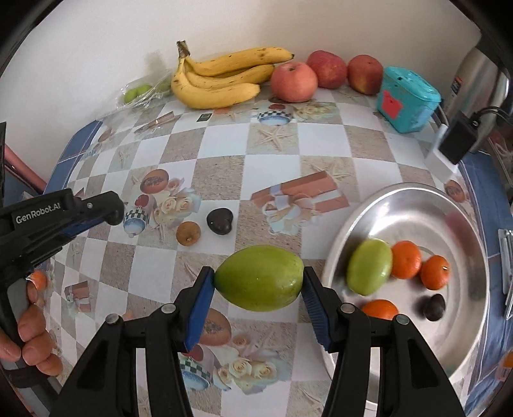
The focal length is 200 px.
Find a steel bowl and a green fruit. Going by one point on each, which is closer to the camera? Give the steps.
Steel bowl: at (414, 212), depth: about 16.7 cm
Green fruit: at (262, 277), depth: about 9.7 cm
Depths: 9.7 < 16.7
Closer: green fruit
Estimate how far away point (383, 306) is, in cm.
12.8
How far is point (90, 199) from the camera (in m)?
0.12
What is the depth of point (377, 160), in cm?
20.6
